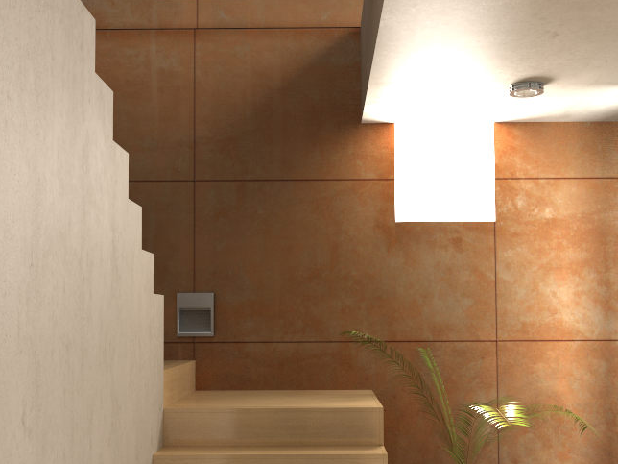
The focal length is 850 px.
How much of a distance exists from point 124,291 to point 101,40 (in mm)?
2476

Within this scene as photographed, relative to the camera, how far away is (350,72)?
521cm

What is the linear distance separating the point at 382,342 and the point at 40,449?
8.41 ft

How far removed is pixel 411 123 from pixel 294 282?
47.1 inches

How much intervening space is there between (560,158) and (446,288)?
3.42 feet

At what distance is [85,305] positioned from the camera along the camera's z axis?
2.76m

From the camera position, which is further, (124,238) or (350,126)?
(350,126)

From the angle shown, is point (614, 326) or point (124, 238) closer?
point (124, 238)

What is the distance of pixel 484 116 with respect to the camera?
16.5 feet

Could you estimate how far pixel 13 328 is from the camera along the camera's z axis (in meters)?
2.12

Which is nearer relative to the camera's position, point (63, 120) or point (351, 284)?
point (63, 120)

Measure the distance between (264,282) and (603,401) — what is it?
6.99 ft

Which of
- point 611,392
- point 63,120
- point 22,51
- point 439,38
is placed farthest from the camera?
point 611,392

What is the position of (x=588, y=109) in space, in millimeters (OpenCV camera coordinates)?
(1593, -692, 4867)

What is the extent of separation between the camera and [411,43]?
3.70 metres

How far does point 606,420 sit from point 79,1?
3811mm

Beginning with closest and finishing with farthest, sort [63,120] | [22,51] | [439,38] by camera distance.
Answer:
1. [22,51]
2. [63,120]
3. [439,38]

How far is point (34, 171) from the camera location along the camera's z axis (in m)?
2.29

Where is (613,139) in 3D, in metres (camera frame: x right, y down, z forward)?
(1.83, -0.55, 5.13)

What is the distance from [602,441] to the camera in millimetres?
4957

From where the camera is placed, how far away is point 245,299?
5079 millimetres

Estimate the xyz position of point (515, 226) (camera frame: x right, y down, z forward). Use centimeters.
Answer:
(124, -3, 509)

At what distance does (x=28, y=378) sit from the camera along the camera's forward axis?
7.25 ft
